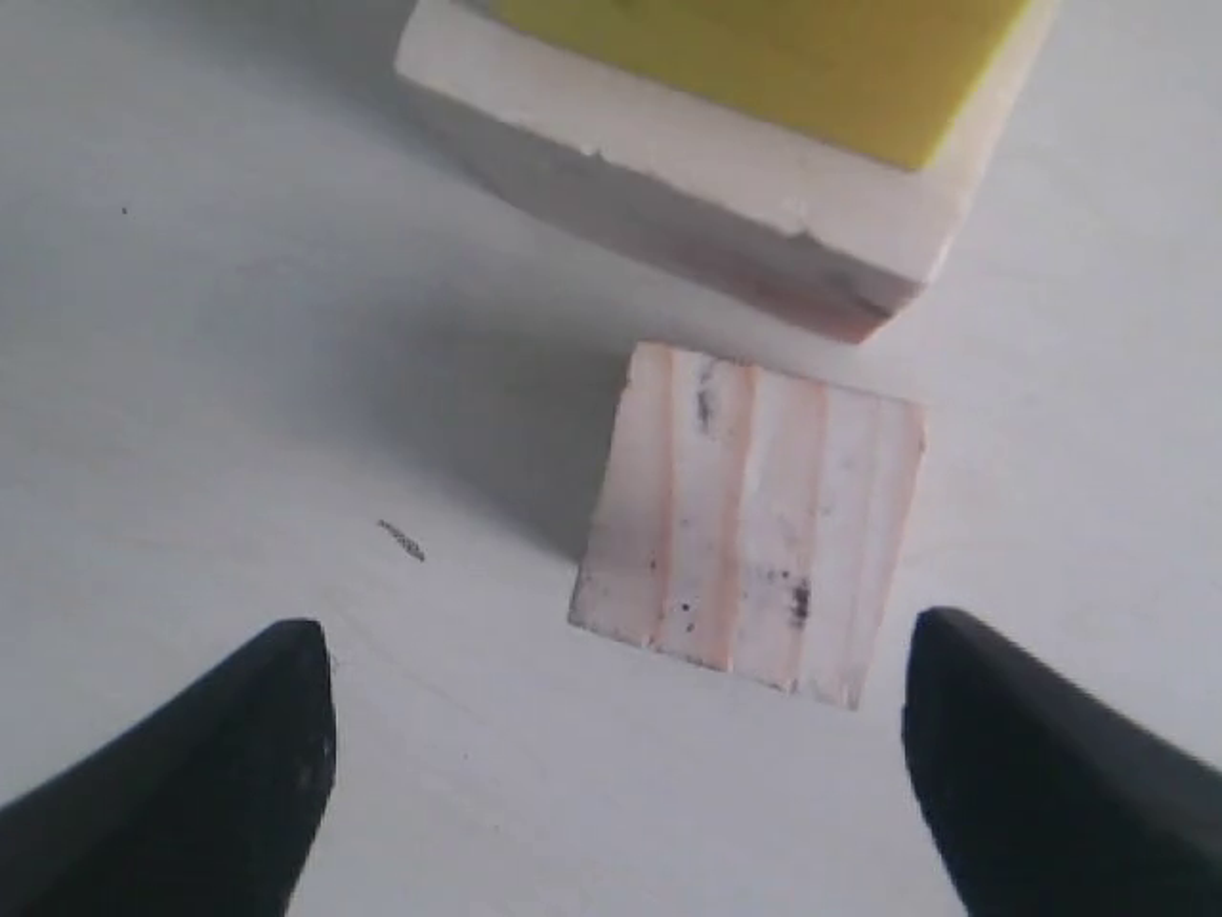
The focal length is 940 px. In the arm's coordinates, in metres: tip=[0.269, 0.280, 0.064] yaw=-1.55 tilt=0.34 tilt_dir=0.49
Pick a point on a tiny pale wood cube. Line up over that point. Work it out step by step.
Tiny pale wood cube: at (753, 505)
Where the gripper would land: (648, 615)
Gap right in the image ≈ 0.017 m
Gap up in the image ≈ 0.019 m
Image right, in the arm's axes = (cos(yaw), sin(yaw)) = (cos(-1.55), sin(-1.55)) = (0.021, -1.000)
Image up, in the arm's axes = (-sin(yaw), cos(yaw)) = (1.000, 0.021)
Move = gap right × image right + gap up × image up = 0.017 × (0.021, -1.000) + 0.019 × (1.000, 0.021) = (0.019, -0.017) m
Target = tip + move = (0.269, 0.280) + (0.019, -0.017) = (0.288, 0.263) m
Distance to move = √(0.019² + (-0.017)²) = 0.025 m
Already lined up (within 0.02 m)? 0.025 ≥ 0.02, so no
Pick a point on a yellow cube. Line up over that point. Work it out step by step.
Yellow cube: at (871, 77)
Where the gripper would land: (648, 615)
Gap right in the image ≈ 0.027 m
Gap up in the image ≈ 0.071 m
Image right, in the arm's axes = (cos(yaw), sin(yaw)) = (cos(-1.55), sin(-1.55)) = (0.021, -1.000)
Image up, in the arm's axes = (-sin(yaw), cos(yaw)) = (1.000, 0.021)
Move = gap right × image right + gap up × image up = 0.027 × (0.021, -1.000) + 0.071 × (1.000, 0.021) = (0.072, -0.026) m
Target = tip + move = (0.269, 0.280) + (0.072, -0.026) = (0.341, 0.254) m
Distance to move = √(0.072² + (-0.026)²) = 0.077 m
Already lined up (within 0.02 m)? 0.077 ≥ 0.02, so no
